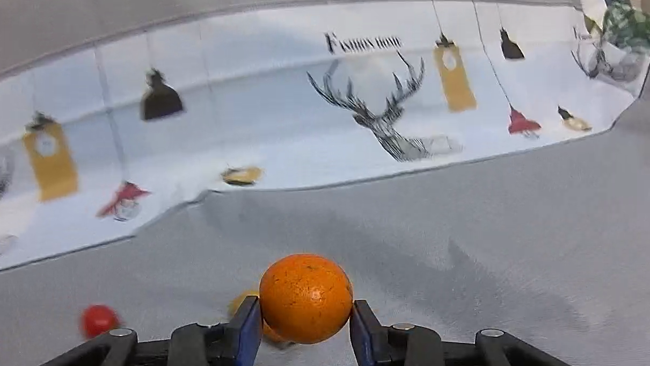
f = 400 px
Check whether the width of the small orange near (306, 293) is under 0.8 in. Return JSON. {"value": false}
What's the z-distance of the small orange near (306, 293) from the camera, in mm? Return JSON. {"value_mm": 128}
